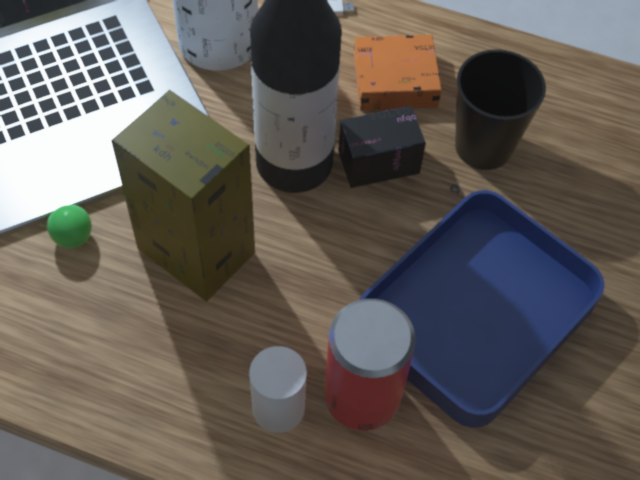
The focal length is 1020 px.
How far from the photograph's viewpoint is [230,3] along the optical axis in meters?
0.97

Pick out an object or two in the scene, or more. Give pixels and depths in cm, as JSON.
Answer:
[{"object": "cup", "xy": [497, 95], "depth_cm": 99.8}, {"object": "box", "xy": [187, 193], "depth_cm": 77.9}]

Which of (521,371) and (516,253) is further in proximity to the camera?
(516,253)

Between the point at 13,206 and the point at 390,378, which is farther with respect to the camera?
the point at 13,206

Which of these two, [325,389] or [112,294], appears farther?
[112,294]

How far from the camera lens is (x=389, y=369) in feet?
2.51

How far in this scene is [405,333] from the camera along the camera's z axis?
2.554ft

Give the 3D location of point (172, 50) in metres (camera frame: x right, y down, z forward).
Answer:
(-0.152, -0.195, 1.057)

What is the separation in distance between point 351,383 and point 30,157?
0.41 meters

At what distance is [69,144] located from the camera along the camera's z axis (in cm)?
99.3

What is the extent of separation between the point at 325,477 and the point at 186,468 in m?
0.12

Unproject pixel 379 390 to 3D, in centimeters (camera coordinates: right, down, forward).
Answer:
(4.6, 11.6, 78.7)

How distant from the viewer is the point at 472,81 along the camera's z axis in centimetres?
97.7

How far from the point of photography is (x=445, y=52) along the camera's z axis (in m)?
1.08

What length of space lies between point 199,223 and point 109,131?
238 mm

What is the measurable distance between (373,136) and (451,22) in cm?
22.0

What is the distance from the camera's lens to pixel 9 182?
0.97 metres

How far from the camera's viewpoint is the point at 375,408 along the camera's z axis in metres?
0.82
